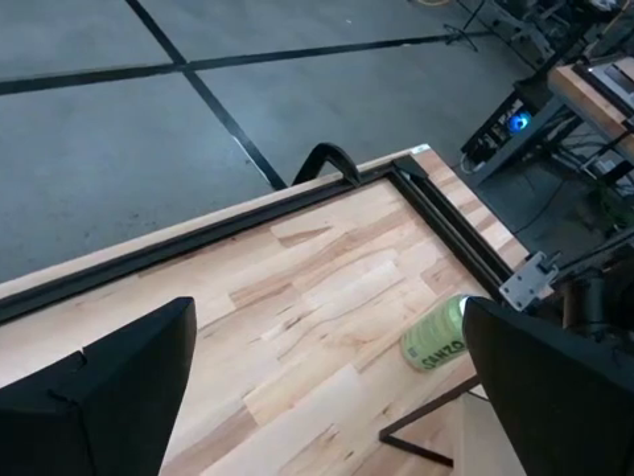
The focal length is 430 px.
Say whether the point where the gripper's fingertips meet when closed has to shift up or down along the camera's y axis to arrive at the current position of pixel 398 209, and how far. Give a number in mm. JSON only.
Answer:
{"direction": "up", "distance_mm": 72}

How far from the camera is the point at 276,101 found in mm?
2314

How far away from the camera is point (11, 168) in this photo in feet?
4.58

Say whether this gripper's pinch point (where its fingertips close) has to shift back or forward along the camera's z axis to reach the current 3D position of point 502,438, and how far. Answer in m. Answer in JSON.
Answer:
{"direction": "forward", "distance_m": 0.301}

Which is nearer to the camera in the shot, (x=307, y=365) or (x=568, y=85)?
(x=307, y=365)

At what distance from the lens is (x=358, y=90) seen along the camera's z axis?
278.3 cm

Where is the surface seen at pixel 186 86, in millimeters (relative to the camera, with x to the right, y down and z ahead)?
(-634, -734, 2046)

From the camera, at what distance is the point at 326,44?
295.5cm

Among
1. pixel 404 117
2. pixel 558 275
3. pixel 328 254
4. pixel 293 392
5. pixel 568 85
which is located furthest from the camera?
pixel 404 117

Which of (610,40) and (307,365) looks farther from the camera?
(610,40)

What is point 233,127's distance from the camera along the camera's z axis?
202.3 centimetres

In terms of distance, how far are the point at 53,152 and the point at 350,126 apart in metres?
1.55

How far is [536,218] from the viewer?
8.670ft

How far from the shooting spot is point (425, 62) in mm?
3539

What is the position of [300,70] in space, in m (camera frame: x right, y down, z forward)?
(-0.105, -1.013, 2.603)

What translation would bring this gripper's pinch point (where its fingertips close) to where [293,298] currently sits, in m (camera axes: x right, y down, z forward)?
(-0.036, 0.062, 0.473)

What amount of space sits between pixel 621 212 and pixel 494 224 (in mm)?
2487

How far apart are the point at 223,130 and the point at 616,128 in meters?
1.64

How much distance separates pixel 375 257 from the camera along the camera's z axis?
0.70 metres

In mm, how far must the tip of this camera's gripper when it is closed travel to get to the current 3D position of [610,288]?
380

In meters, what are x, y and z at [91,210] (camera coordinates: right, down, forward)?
(-0.786, -0.094, 1.444)

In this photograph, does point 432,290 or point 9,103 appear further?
point 9,103

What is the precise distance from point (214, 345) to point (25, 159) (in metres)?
1.37

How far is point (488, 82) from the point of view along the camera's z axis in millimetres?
3900

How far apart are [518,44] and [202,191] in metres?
4.44

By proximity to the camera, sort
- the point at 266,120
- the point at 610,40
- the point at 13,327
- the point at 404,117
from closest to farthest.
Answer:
the point at 13,327 < the point at 266,120 < the point at 404,117 < the point at 610,40

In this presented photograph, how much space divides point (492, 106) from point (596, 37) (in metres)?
1.52
